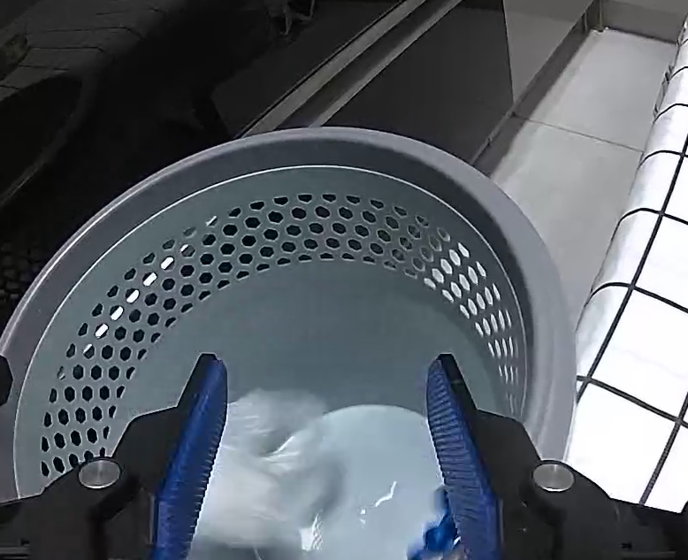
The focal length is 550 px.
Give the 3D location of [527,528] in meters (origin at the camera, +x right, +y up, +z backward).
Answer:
(0.027, -0.037, -0.071)

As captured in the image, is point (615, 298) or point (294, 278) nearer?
point (615, 298)

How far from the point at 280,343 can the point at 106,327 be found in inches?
5.15

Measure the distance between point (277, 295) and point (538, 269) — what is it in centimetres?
20.5

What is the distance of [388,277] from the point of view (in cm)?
32.5

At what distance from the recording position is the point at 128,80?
13.18 inches

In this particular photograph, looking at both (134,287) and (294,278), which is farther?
(294,278)

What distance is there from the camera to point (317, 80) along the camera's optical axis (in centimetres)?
47.2

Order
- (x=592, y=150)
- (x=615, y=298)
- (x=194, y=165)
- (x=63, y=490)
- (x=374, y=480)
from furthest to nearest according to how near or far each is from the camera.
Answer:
(x=592, y=150)
(x=374, y=480)
(x=194, y=165)
(x=615, y=298)
(x=63, y=490)

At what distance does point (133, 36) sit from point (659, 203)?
13.16 inches

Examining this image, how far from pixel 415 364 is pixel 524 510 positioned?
307 millimetres

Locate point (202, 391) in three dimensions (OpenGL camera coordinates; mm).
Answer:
(-28, -22, -104)

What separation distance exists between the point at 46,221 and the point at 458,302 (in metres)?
0.27

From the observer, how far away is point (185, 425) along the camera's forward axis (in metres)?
0.09

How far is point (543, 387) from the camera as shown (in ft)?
0.53

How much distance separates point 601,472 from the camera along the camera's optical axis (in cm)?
16.1

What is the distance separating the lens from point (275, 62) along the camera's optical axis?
1.406ft

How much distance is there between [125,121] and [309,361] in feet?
0.73

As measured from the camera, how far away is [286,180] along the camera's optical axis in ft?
0.97

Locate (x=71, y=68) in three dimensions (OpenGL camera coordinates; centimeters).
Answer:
(-17.5, 13.4, -29.9)

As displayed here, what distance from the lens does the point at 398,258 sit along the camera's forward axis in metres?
0.31

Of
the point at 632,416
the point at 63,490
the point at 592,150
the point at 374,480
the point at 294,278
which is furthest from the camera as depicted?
the point at 592,150

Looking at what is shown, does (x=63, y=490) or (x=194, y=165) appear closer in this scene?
(x=63, y=490)
